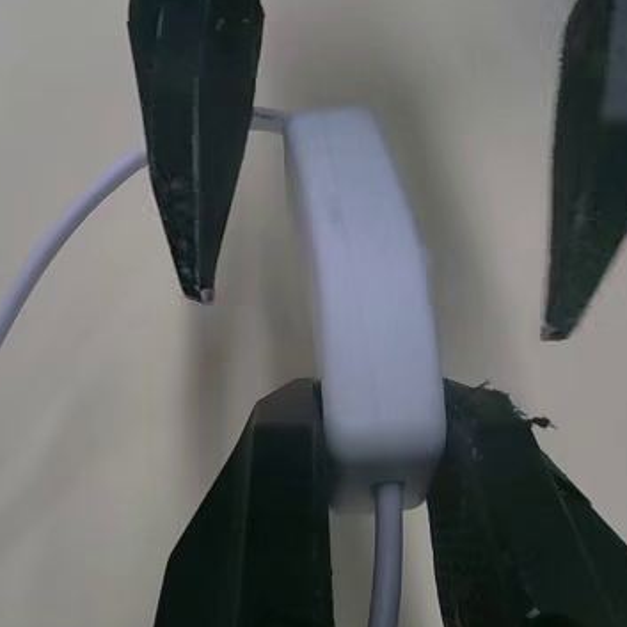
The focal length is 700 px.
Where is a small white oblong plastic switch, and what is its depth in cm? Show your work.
Position in the image: (377, 343)
Edge pixels: (316, 315), (428, 299)
Span in pixels = √((428 − 316)² + (315 − 299)²) = 113 px
True span ≈ 1.3 cm
Distance = focal length × true span ÷ span in pixels = 700 × 1.3 ÷ 113 = 8.1 cm
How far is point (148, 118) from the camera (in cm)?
10.0
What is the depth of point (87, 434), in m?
0.183
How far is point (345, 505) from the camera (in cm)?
8.5
